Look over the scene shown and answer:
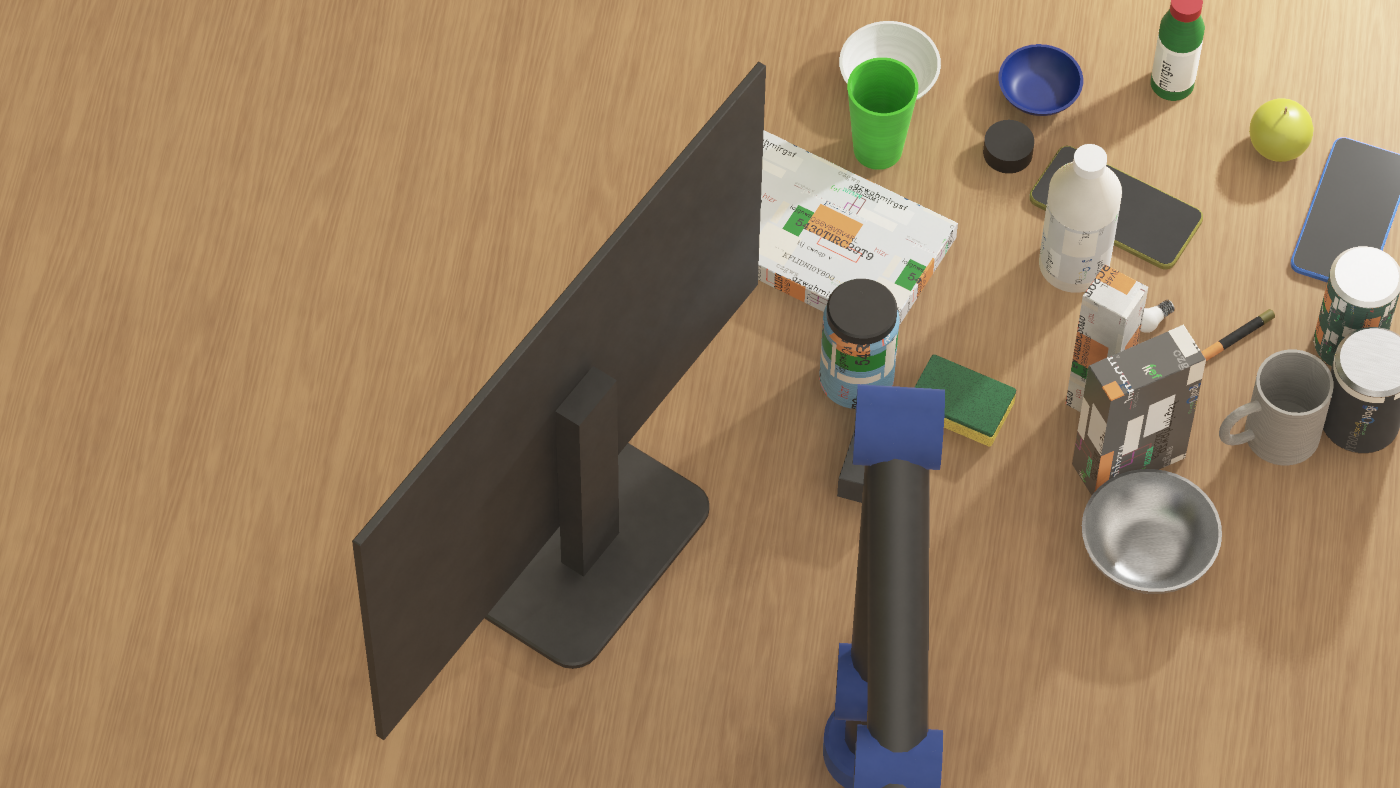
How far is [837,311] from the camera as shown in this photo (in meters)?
3.904

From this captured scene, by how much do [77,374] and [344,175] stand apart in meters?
0.326

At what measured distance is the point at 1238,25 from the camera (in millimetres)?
4226

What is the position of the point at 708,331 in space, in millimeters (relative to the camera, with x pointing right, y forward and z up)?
(8, 3928, 57)

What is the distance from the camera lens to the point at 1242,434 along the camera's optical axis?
12.994 ft

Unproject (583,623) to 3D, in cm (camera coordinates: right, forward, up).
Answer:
(-10.4, 387.4, -20.5)

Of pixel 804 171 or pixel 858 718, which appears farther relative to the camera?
pixel 804 171

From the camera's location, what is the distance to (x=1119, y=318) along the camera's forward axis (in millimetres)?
3836

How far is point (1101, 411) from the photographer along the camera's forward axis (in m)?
3.838

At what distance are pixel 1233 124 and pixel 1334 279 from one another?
28.6 cm

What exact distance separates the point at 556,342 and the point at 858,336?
400 millimetres

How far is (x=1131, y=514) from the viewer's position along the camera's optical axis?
155.16 inches

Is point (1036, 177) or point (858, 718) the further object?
point (1036, 177)

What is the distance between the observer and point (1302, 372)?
395.6 cm

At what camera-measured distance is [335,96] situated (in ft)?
13.695

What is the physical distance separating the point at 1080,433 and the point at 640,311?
448mm
